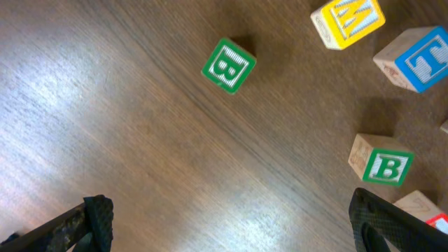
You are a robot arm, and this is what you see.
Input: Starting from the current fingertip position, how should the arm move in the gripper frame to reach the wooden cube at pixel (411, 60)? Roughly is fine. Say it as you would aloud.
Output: Right twelve centimetres, then up five centimetres, then forward eight centimetres
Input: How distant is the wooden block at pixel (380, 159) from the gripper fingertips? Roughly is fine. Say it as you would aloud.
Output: Fourteen centimetres
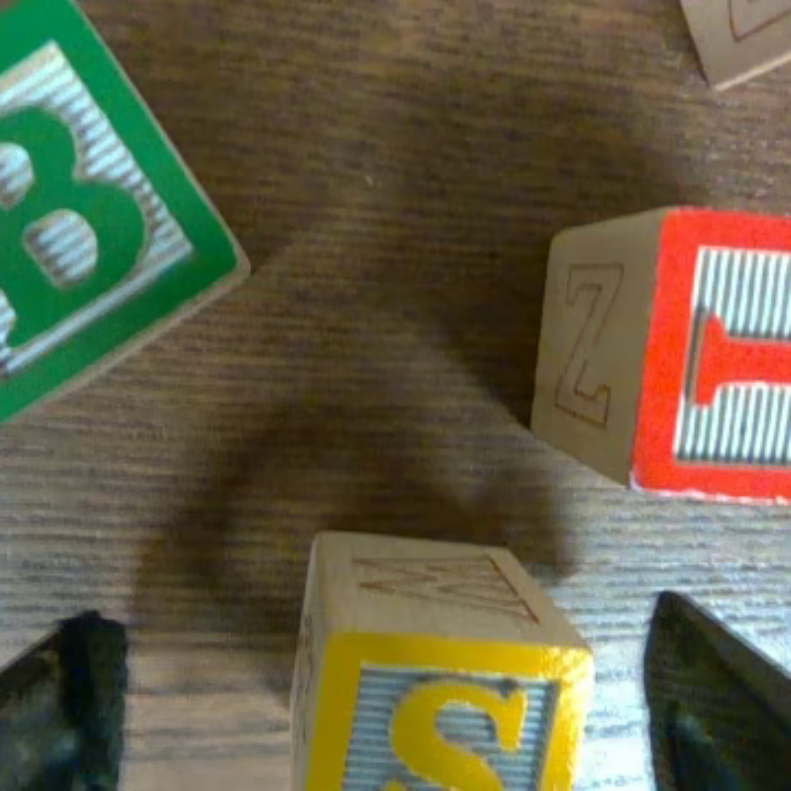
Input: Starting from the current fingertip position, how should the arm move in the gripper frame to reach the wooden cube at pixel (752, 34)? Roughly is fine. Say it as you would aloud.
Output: Right five centimetres, then up seven centimetres, then forward three centimetres
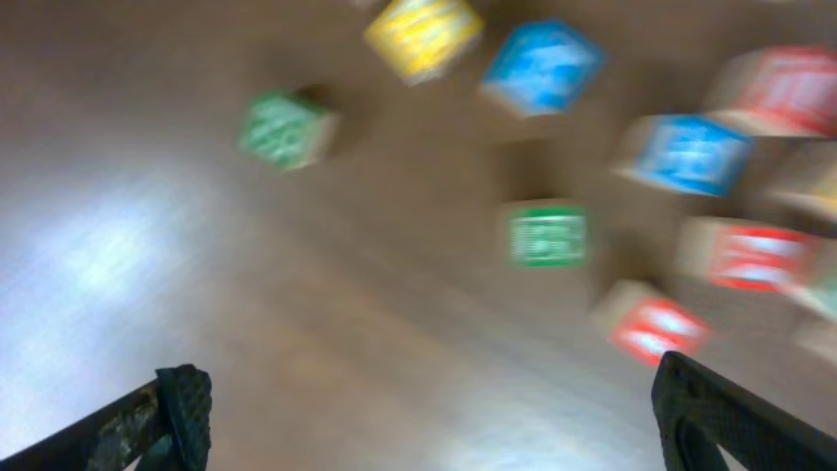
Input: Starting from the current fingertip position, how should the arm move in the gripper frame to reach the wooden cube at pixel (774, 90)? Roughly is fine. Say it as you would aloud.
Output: Right sixteen centimetres, then up five centimetres, then forward thirteen centimetres
